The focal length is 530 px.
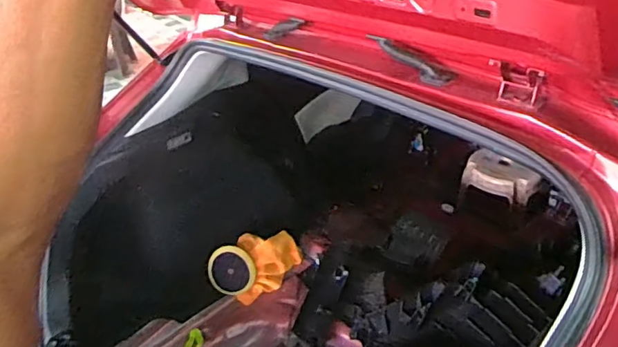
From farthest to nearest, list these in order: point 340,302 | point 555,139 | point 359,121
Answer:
point 359,121 → point 340,302 → point 555,139

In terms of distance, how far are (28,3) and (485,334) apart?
1.36 m

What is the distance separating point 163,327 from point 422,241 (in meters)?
0.97

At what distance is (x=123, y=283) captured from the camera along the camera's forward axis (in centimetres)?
152.8

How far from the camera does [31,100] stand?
21.8 centimetres

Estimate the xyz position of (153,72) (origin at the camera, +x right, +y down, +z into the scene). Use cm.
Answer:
(-41.4, -26.7, 141.6)

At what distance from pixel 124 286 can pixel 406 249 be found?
3.201 feet

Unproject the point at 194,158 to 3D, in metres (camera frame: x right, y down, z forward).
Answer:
(-0.324, -0.042, 1.509)

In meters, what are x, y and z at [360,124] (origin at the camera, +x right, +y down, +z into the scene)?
(0.214, -0.205, 2.216)

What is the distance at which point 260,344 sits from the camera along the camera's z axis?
160.9 cm

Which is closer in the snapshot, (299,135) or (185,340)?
(185,340)

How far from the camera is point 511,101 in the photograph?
0.76 meters

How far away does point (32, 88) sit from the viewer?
0.22 metres

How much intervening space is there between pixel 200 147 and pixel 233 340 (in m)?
0.58

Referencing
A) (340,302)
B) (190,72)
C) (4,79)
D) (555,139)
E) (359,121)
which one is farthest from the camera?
(359,121)

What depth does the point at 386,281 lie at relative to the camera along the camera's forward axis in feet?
4.93

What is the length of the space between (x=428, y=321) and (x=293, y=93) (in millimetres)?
898

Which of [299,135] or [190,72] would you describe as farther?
[299,135]

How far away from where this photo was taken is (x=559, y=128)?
0.74 m

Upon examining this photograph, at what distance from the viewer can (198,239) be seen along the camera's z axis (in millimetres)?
1619

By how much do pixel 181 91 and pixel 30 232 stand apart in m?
1.17

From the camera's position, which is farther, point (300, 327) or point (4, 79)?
point (300, 327)

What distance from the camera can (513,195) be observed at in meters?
2.25
